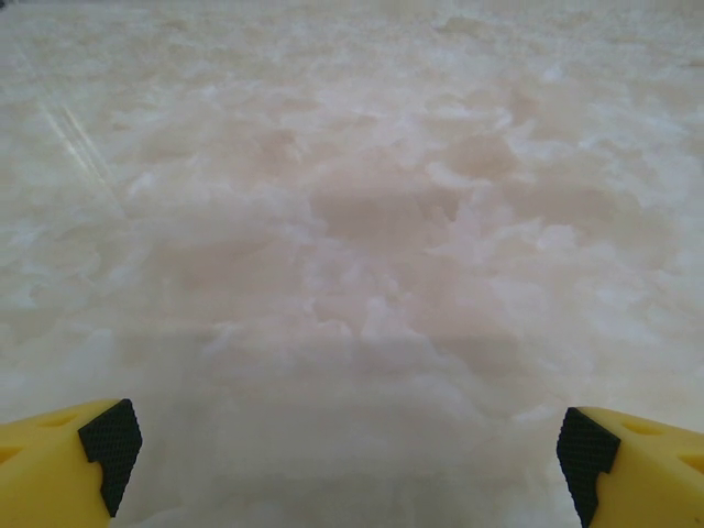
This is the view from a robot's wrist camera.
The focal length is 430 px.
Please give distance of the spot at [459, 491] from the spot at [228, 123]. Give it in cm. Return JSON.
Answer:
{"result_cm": 22.0}
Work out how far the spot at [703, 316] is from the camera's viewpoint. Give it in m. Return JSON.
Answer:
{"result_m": 0.172}
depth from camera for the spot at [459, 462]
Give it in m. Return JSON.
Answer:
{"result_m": 0.143}
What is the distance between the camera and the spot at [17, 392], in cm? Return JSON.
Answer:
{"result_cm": 16.0}
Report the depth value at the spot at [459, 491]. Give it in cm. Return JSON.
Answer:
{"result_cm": 13.8}
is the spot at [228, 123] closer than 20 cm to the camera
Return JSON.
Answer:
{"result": false}
